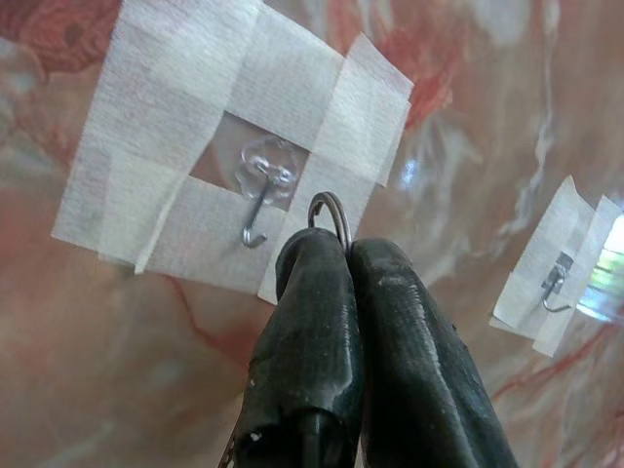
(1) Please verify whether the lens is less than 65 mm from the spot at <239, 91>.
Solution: No.
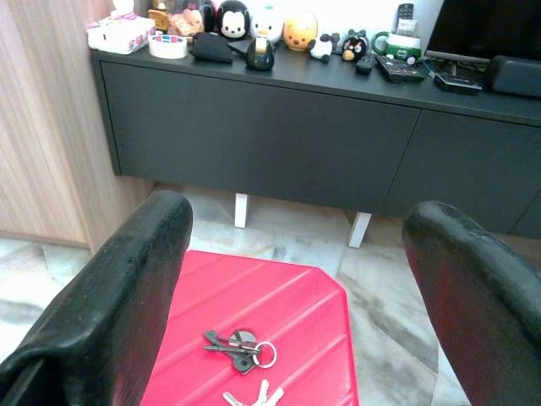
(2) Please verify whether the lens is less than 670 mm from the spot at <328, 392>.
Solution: Yes.
